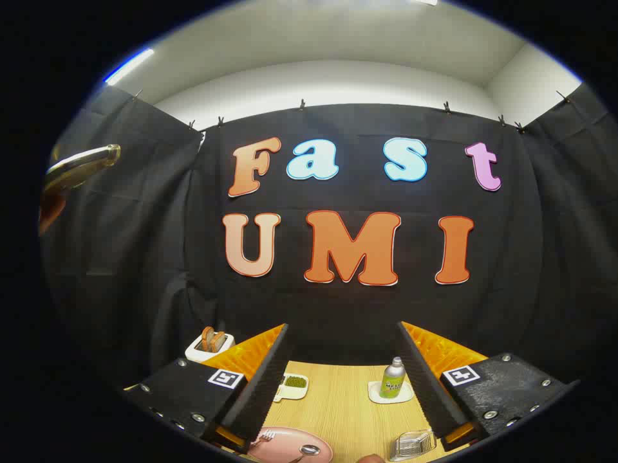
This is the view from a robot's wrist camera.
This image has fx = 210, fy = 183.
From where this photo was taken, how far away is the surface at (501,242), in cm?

~64 cm

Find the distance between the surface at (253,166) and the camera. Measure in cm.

~96 cm

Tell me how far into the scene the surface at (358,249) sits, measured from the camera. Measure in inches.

~31 in

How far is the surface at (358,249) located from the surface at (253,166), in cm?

~66 cm

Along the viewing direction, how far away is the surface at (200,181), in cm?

~103 cm

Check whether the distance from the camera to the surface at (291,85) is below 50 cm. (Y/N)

N

